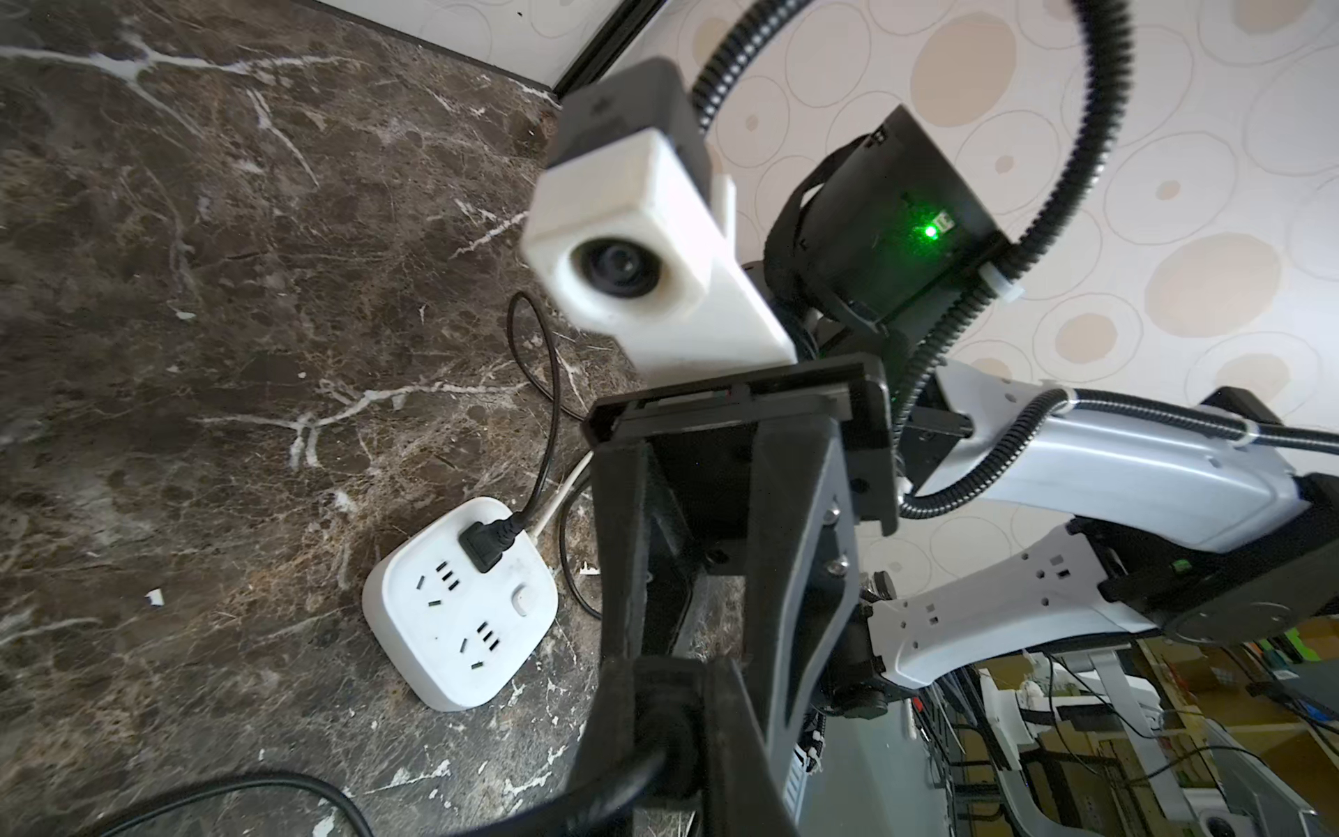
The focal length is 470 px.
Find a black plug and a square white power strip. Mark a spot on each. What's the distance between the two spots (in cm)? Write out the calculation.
Black plug: at (485, 538), depth ≈ 29.0 cm
Square white power strip: at (457, 623), depth ≈ 26.8 cm
Difference in the image plane ≈ 4.1 cm
Depth difference = 29.0 − 26.8 = 2.2 cm
Distance = √(difference in the image plane² + depth difference²) = √(4.1² + 2.2²) = 4.7 cm
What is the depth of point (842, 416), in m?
0.13
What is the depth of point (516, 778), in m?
0.29
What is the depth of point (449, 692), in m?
0.25
